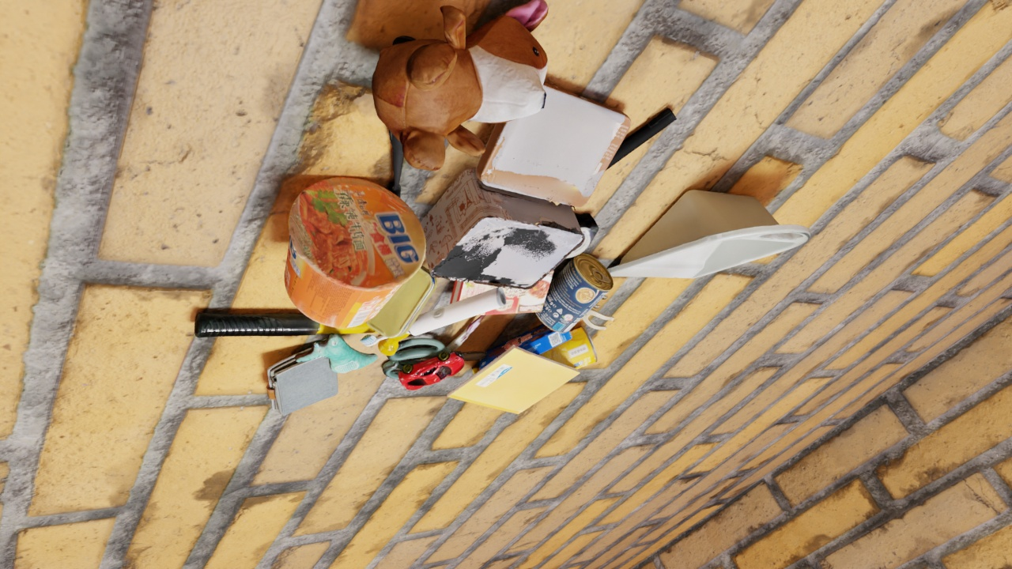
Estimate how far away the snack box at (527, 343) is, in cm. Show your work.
Opposite edges: (479, 369), (558, 331)
True size ≈ 14.4 cm
Size in the image = √((558 - 479)² + (369 - 331)²) = 88 px
Focal length ≈ 730 px
Distance from the camera = focal length · true size / size in the image = 730 · 14.4 / 88 = 119.5 cm
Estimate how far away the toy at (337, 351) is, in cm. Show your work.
Opposite edges: (297, 360), (377, 356)
True size ≈ 11.0 cm
Size in the image = √((377 - 297)² + (360 - 356)²) = 80 px
Distance from the camera = focal length · true size / size in the image = 730 · 11.0 / 80 = 100.4 cm
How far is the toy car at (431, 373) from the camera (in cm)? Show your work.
Opposite edges: (399, 382), (464, 358)
True size ≈ 10.8 cm
Size in the image = √((464 - 399)² + (382 - 358)²) = 69 px
Distance from the camera = focal length · true size / size in the image = 730 · 10.8 / 69 = 114.3 cm
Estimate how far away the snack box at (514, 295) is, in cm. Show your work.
Opposite edges: (449, 301), (548, 291)
True size ≈ 14.5 cm
Size in the image = √((548 - 449)² + (301 - 291)²) = 100 px
Distance from the camera = focal length · true size / size in the image = 730 · 14.5 / 100 = 105.8 cm
